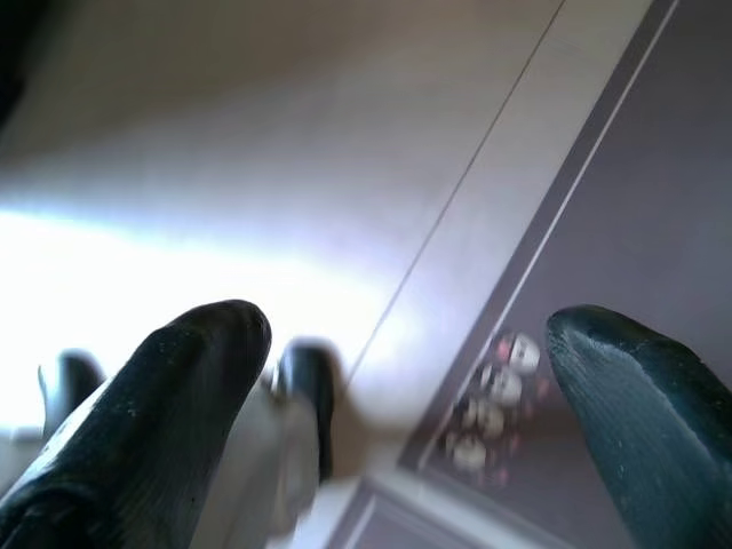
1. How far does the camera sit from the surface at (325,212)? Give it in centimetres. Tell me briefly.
About 65.0 cm from the camera.
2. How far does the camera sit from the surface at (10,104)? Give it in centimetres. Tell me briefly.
About 88.3 cm from the camera.
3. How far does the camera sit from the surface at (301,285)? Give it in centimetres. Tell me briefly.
About 64.3 cm from the camera.
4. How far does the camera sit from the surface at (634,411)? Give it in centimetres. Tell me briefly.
About 7.2 cm from the camera.
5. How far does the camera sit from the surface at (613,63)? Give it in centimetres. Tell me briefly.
About 64.7 cm from the camera.
